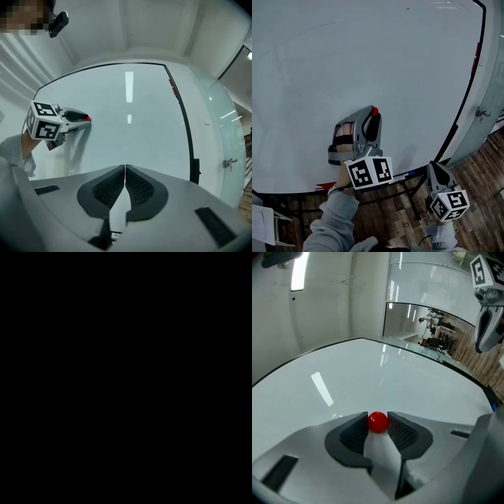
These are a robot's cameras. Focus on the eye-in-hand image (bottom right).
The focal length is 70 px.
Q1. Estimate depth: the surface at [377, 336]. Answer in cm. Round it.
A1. 201

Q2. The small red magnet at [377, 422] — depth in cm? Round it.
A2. 10

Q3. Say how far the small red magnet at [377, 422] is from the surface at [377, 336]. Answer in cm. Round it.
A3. 232

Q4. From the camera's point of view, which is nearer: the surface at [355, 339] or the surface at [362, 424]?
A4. surface at [362, 424]

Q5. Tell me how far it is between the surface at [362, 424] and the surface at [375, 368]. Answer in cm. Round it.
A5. 15

